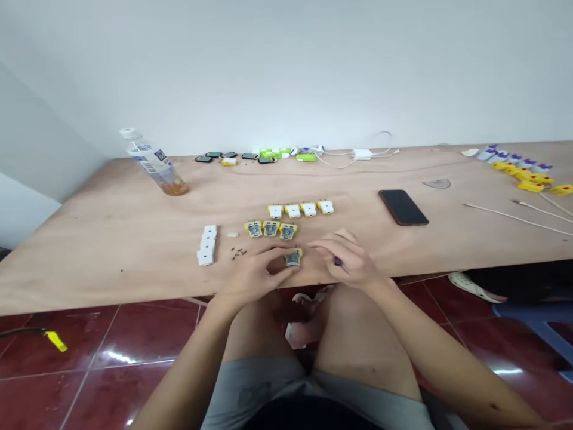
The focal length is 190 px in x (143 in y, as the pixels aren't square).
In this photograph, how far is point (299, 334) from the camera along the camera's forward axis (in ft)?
2.753

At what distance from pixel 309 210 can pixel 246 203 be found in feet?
0.539

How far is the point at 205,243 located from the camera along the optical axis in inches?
15.53

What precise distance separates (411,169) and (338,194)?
12.71 inches

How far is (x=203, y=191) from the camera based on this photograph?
52.4 centimetres

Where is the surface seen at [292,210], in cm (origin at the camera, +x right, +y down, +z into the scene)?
(1.4, -1.4, 45.3)

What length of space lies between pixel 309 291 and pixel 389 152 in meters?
0.959

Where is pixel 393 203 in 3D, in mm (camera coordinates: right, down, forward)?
(283, -41, 488)

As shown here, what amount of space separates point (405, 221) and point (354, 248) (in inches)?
9.87

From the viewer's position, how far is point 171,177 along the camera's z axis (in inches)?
18.14

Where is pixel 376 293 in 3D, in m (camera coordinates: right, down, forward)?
(0.141, 0.161, 0.292)

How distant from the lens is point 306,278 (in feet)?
1.170

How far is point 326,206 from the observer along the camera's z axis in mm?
465

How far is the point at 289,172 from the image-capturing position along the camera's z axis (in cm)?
58.9

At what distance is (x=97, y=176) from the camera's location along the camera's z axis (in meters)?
0.568

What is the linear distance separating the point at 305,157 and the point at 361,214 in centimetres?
34.0

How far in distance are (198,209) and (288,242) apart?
256 millimetres

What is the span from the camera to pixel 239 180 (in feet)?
1.838
